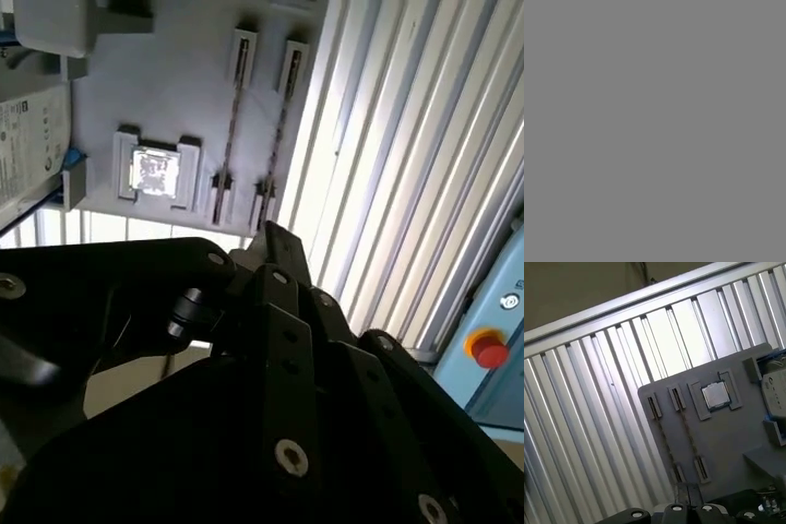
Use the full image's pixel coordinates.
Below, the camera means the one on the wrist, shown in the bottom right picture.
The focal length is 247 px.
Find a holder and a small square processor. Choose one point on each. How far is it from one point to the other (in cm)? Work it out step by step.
Holder: at (730, 442), depth: about 36.4 cm
Small square processor: at (716, 394), depth: about 34.9 cm
Gap in the image plane: about 7.5 cm
Depth gap = 36.4 - 34.9 = 1.5 cm
Straight-line distance = sqrt(gap in the image plane^2 + depth gap^2) = sqrt(7.5^2 + 1.5^2) = 7.6 cm
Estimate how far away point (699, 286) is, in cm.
35.7
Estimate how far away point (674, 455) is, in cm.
36.4
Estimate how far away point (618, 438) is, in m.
0.37
